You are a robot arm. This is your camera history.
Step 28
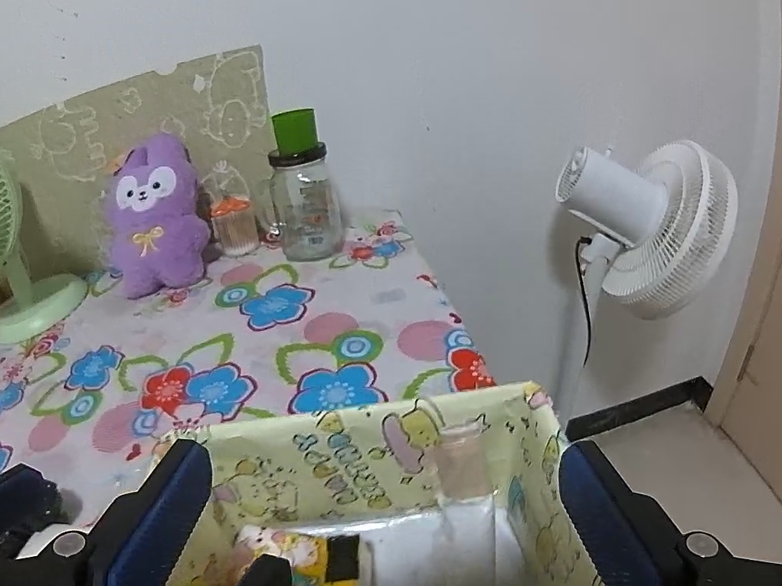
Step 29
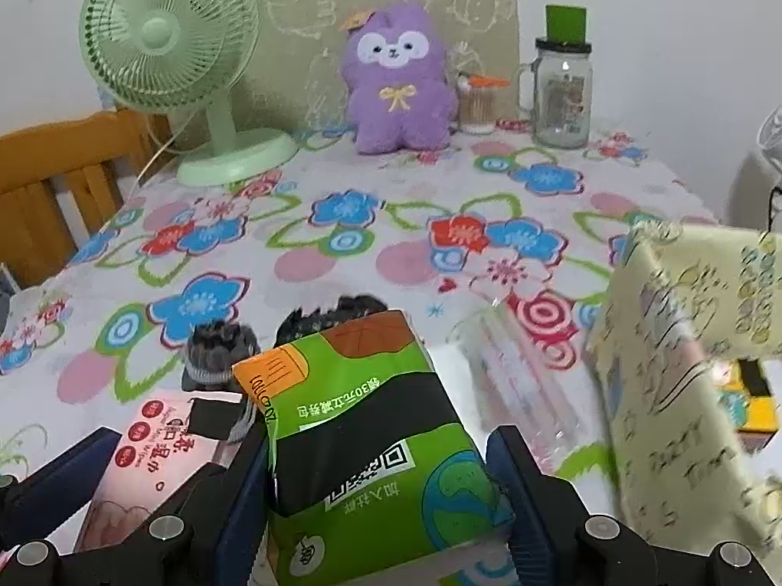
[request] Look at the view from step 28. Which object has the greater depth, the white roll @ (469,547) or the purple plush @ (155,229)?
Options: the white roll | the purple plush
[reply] the purple plush
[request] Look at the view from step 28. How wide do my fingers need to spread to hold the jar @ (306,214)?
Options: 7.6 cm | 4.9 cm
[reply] 7.6 cm
